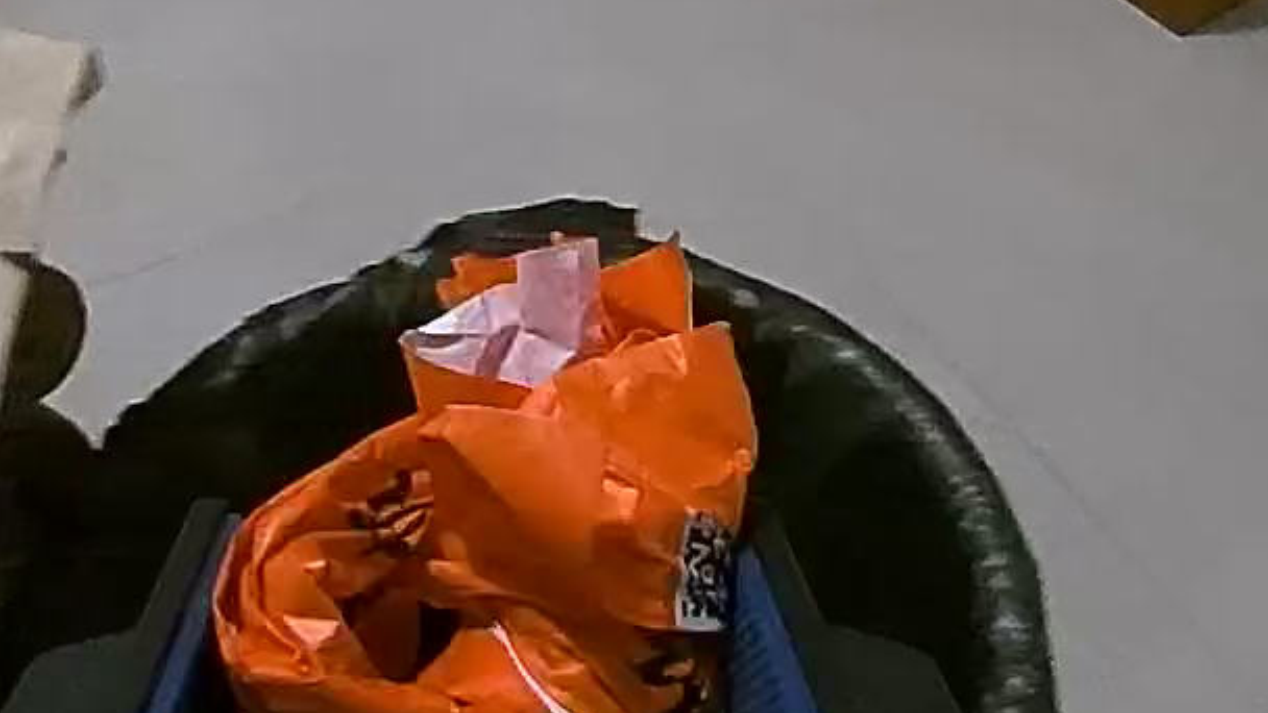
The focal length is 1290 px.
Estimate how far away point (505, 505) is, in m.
0.096
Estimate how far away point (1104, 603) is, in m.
0.743
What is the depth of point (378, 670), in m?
0.095
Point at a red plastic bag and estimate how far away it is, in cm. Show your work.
Location: (466, 628)
Opposite edges: (373, 436), (701, 700)
Size in the image = sqrt((701 - 373)^2 + (700 - 436)^2) = 421 px
Physical size: about 3.4 cm
Distance from the camera = focal length * physical size / size in the image = 1290 * 3.4 / 421 = 10.4 cm
